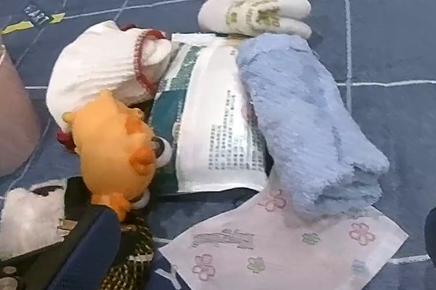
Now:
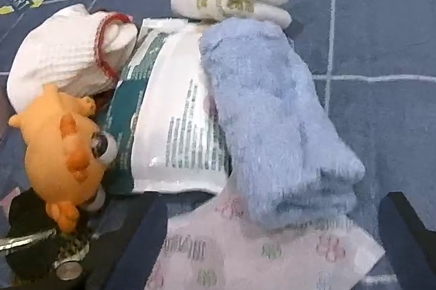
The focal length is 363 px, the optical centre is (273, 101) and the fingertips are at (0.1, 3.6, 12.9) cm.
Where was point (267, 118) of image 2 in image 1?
[305, 122]
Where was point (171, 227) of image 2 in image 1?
[217, 223]
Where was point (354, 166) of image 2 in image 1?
[381, 161]
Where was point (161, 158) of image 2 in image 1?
[205, 161]
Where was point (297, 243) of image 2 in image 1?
[332, 230]
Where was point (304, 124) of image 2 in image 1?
[335, 127]
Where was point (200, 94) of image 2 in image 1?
[237, 103]
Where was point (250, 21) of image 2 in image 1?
[281, 36]
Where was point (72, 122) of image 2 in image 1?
[138, 122]
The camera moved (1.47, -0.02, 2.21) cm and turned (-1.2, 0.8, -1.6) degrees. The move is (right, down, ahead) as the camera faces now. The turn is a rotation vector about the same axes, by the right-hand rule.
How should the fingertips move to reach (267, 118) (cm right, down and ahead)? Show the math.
In image 1: (305, 122)
Lens distortion: small
Corrected for the turn = (305, 122) rotated by (1.2, -0.8, 1.6) degrees = (299, 115)
Disparity in x = 299 − 267 = 32 px
Pixels from centre = 299 − 273 = 26 px
Depth = (focal length × move right − pixels from centre × move ahead) ÷ disparity = (363 × 1.47 − 26 × 2.21) ÷ 32 = (533.61 − 57.46) ÷ 32 = 476.15 ÷ 32 = 14.9 cm
Right of the camera = (x − centre x) × depth ÷ focal length = (267 − 273) × 14.9 ÷ 363 = -0.2 cm
Down from the camera = (y − centre y) × depth ÷ focal length = (118 − 101) × 14.9 ÷ 363 = 0.7 cm
From the fingertips = (right, down, depth) − fingertips = (-0.2, 0.7, 14.9) − (0.1, 3.6, 12.9) = (-0.3, -2.9, 2.0) cm
Between the fingers? no
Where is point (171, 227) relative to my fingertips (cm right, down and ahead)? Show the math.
In image 1: (217, 223)
Lens distortion: too large to triangulate
Depth ≈ 15.3 cm
Right of the camera ≈ -4.6 cm
Down from the camera ≈ 5.7 cm
From the fingertips = (right, down, depth) − fingertips = (-4.6, 5.7, 15.3) − (0.1, 3.6, 12.9) = (-4.7, 2.1, 2.4) cm
Between the fingers? no
